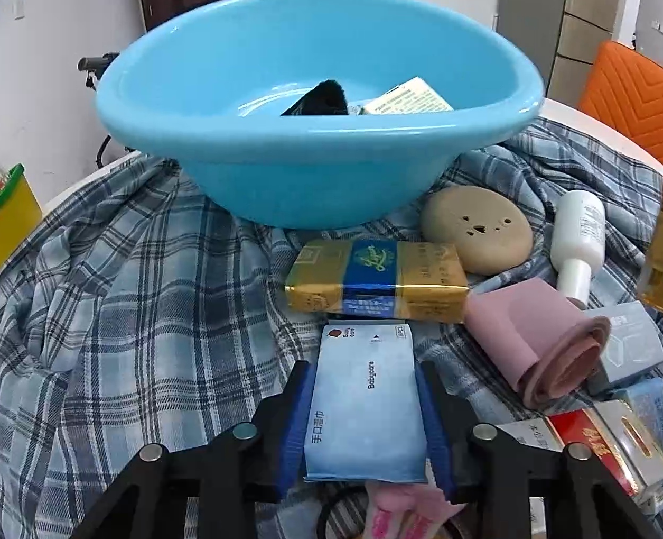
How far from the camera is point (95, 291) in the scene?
0.203m

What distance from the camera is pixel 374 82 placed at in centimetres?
30.3

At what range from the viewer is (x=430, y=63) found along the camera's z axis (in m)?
0.254

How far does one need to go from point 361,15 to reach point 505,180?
8.92 inches

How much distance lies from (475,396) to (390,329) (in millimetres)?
52

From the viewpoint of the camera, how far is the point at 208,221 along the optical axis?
0.227 metres

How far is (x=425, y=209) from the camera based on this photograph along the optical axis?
0.209 m

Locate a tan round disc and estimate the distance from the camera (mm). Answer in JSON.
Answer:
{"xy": [476, 230], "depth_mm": 194}

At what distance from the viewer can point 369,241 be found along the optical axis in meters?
0.181

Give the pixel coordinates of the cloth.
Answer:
[101, 299]

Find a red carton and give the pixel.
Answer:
[597, 447]

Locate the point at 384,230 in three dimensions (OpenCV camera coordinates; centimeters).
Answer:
(3.5, -2.6, 21.6)

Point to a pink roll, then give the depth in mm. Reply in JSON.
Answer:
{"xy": [539, 347], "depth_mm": 115}

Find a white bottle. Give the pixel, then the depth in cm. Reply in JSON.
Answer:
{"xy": [579, 241], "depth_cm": 15.6}

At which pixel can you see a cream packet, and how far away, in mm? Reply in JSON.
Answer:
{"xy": [410, 97], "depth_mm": 192}

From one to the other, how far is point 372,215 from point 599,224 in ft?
0.508

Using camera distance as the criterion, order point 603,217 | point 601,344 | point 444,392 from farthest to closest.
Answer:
point 603,217 > point 601,344 > point 444,392

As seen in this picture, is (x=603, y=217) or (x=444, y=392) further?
(x=603, y=217)

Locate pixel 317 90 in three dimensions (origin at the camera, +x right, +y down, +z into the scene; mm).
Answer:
(-13, -137, 223)

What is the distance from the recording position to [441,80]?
25.1 cm

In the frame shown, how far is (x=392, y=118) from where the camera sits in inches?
4.11

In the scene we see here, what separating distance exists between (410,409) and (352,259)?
85mm
